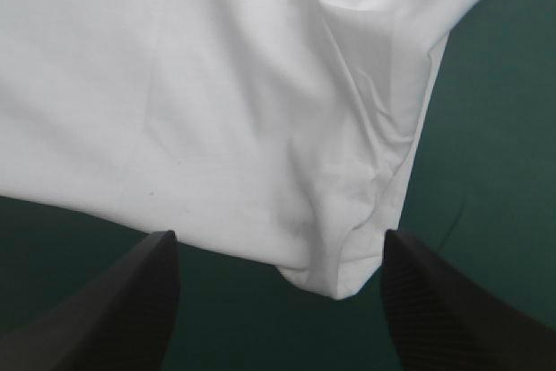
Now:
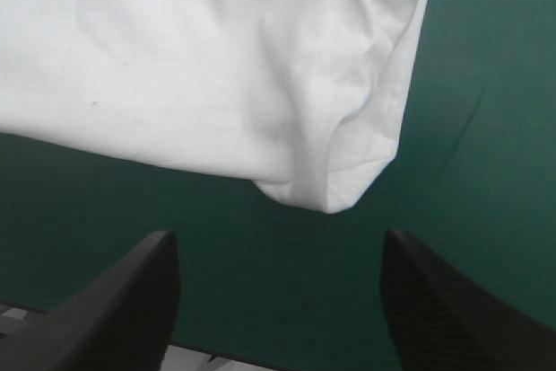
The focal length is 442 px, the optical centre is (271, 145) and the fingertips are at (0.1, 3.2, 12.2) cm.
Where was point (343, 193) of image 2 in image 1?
[349, 283]
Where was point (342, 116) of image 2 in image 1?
[352, 226]
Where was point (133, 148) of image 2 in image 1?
[180, 232]
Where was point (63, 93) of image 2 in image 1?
[126, 183]
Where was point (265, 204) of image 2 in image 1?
[285, 287]
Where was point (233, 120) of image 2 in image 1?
[263, 215]
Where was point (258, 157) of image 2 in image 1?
[282, 247]
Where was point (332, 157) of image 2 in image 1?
[342, 254]
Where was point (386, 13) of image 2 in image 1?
[388, 151]
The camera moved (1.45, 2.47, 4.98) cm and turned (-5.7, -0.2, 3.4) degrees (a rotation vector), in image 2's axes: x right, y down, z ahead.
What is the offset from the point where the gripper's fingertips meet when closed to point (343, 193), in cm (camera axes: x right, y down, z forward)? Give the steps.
In image 1: (349, 283)
Lens distortion: small
Without the rotation = (349, 283) rotated by (5.7, 0.2, -3.4) degrees = (355, 231)
Disparity in y = 231 − 193 = 38 px
Pixels from centre = 231 − 145 = 86 px
Depth = (focal length × move down − pixels from centre × move ahead) / disparity = (442 × 2.47 − 86 × 4.98) / 38 = (1091.74 − 428.28) / 38 = 663.46 / 38 = 17.5 cm
Right of the camera = (x − centre x) × depth / focal length = (343 − 271) × 17.5 / 442 = 2.9 cm
Down from the camera = (y − centre y) × depth / focal length = (193 − 145) × 17.5 / 442 = 1.9 cm
Offset = (right, down, depth) − fingertips = (2.9, 1.9, 17.5) − (0.1, 3.2, 12.2) = (2.8, -1.3, 5.3) cm
Would the fingertips close on that exact spot? no
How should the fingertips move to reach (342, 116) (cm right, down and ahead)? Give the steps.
In image 1: (352, 226)
Lens distortion: small
Without the rotation = (352, 226) rotated by (5.7, 0.2, -3.4) degrees = (356, 176)
Disparity in y = 176 − 116 = 60 px
Pixels from centre = 176 − 145 = 31 px
Depth = (focal length × move down − pixels from centre × move ahead) / disparity = (442 × 2.47 − 31 × 4.98) / 60 = (1091.74 − 154.38) / 60 = 937.36 / 60 = 15.6 cm
Right of the camera = (x − centre x) × depth / focal length = (342 − 271) × 15.6 / 442 = 2.5 cm
Down from the camera = (y − centre y) × depth / focal length = (116 − 145) × 15.6 / 442 = -1.0 cm
Offset = (right, down, depth) − fingertips = (2.5, -1.0, 15.6) − (0.1, 3.2, 12.2) = (2.4, -4.2, 3.4) cm
Would the fingertips close on that exact spot? no
